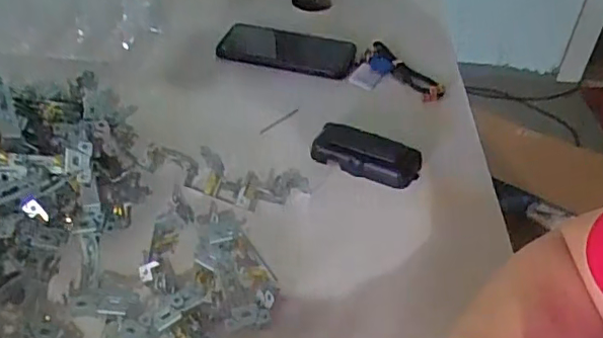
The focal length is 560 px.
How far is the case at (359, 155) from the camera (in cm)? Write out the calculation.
Edge pixels: (313, 140), (419, 172)
True size ~ 11.0 cm
Apparent size = sqrt((419 - 313)**2 + (172 - 140)**2) = 111 px
Distance = focal length * true size / apparent size = 560 * 11.0 / 111 = 55.5 cm
